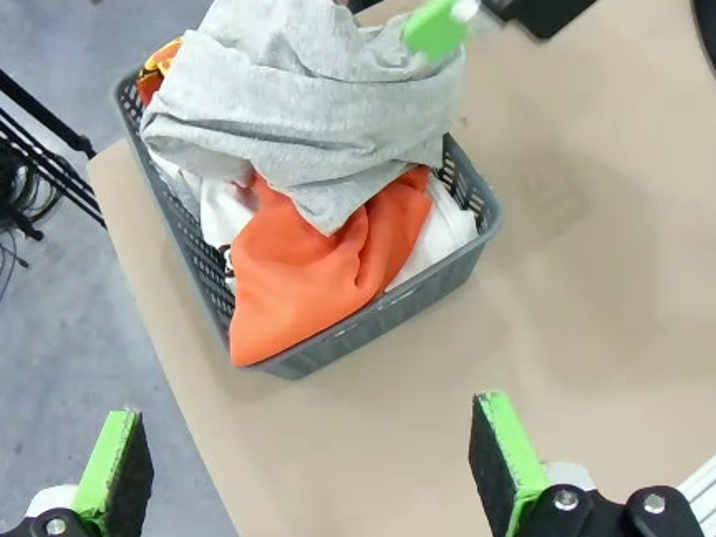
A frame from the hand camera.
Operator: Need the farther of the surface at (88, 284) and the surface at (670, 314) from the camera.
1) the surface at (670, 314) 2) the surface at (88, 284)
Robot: 2
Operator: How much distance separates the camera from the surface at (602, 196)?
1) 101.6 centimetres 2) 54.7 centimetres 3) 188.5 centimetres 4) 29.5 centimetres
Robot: 2
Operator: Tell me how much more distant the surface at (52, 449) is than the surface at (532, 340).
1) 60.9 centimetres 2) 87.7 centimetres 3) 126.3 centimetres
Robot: 2
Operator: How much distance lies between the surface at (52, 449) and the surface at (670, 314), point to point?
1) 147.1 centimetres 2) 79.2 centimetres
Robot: 1
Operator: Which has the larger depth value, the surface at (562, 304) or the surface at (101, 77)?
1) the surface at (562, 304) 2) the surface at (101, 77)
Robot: 2
